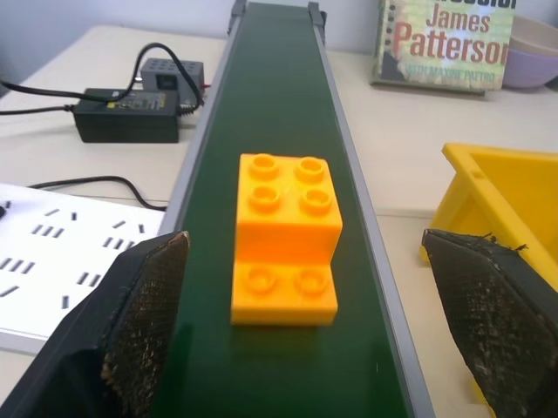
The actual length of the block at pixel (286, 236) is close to 5.8 cm.
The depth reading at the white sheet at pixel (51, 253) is 19.0 cm.
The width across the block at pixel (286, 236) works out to 3.1 cm.
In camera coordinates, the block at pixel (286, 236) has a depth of 10.5 cm.
